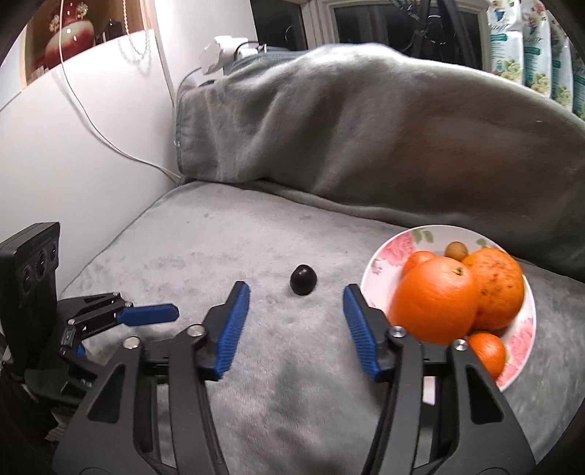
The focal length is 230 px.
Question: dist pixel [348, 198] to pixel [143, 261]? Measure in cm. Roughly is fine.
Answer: 31 centimeters

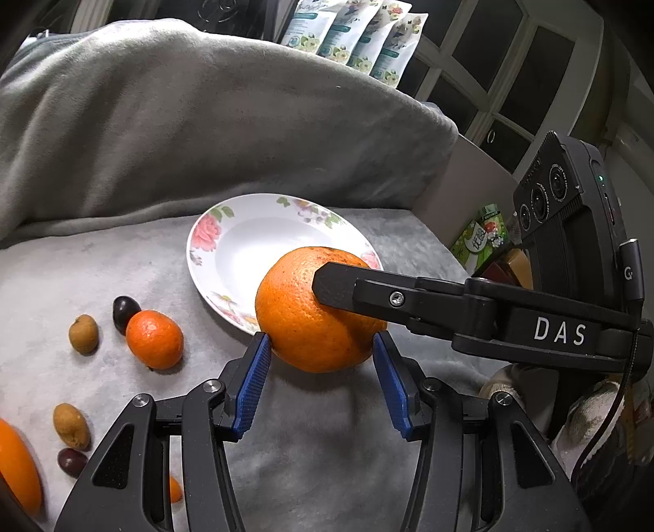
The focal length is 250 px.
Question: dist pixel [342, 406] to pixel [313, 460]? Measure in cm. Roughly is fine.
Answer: 5 centimeters

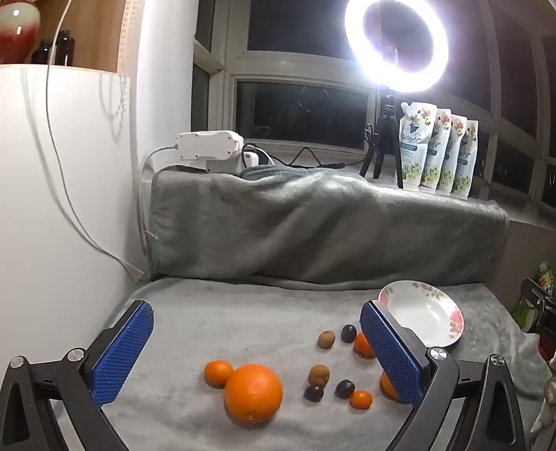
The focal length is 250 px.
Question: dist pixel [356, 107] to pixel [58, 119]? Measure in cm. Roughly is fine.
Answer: 117 centimeters

